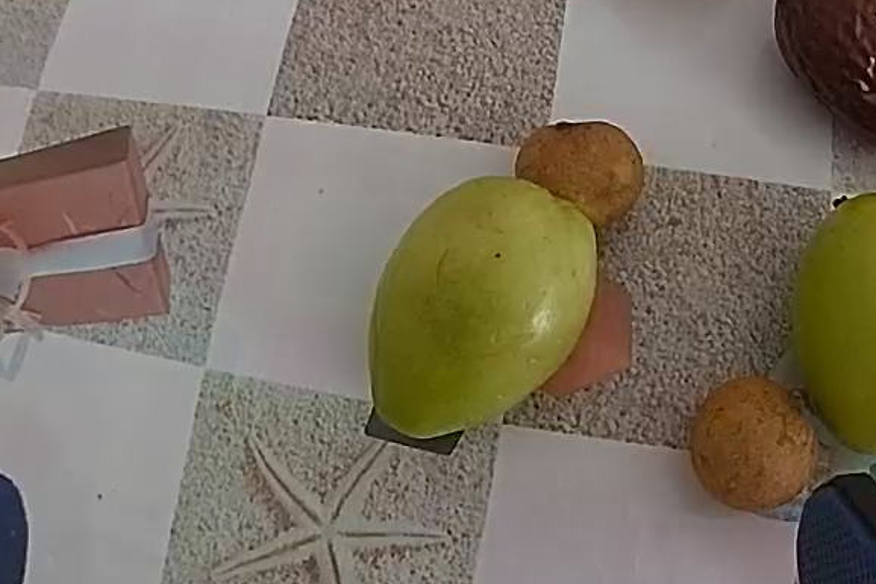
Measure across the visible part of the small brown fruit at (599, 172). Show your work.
Actual size ≈ 2.5 cm
Edge pixels: (535, 131), (637, 197)
Size in pixels = √((637 - 535)² + (197 - 131)²) = 121 px
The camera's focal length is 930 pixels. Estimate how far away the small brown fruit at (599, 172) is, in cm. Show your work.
Distance = focal length × actual size / size in pixels = 930 × 2.5 / 121 = 19.2 cm
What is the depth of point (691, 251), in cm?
19.7
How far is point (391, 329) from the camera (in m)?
0.17
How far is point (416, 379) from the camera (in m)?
0.17
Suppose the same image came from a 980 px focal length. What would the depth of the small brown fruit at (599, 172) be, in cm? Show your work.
Distance = focal length × actual size / size in pixels = 980 × 2.5 / 121 = 20.2 cm
